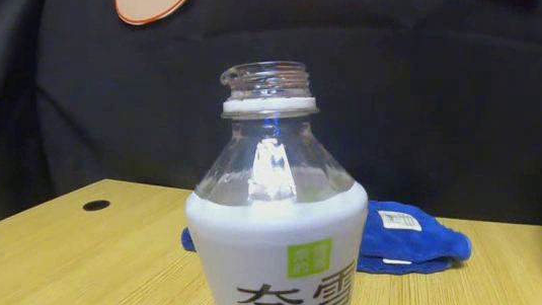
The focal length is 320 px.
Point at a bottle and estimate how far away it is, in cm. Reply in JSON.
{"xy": [278, 201], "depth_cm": 8.4}
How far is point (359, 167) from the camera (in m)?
0.443
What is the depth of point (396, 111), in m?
0.386
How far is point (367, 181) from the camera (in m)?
0.449
